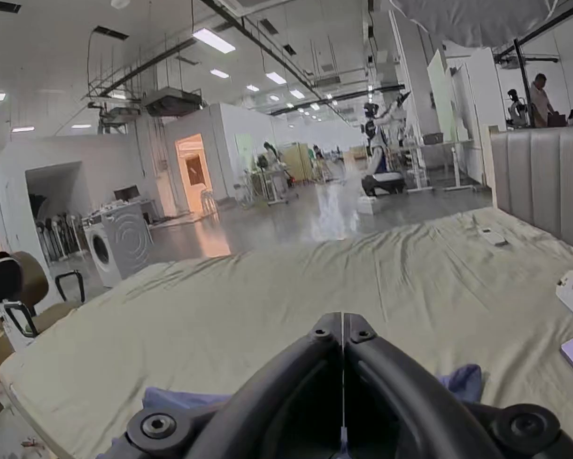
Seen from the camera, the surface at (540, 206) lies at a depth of 0.599m.
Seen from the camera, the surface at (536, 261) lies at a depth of 0.502m.
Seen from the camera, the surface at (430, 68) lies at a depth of 3.537m.
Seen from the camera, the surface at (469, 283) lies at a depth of 0.564m.
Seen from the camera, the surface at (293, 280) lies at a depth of 0.912m.
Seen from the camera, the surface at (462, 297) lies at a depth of 0.527m.
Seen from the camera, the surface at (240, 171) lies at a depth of 7.634m.
